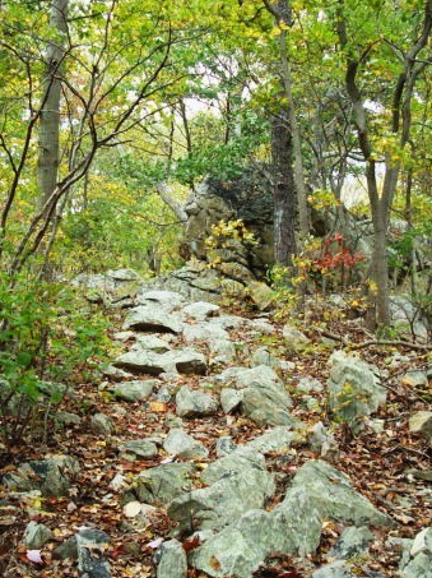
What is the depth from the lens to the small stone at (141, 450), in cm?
475.8
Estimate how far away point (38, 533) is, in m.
3.346
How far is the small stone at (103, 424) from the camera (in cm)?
505.5
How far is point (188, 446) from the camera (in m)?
4.809
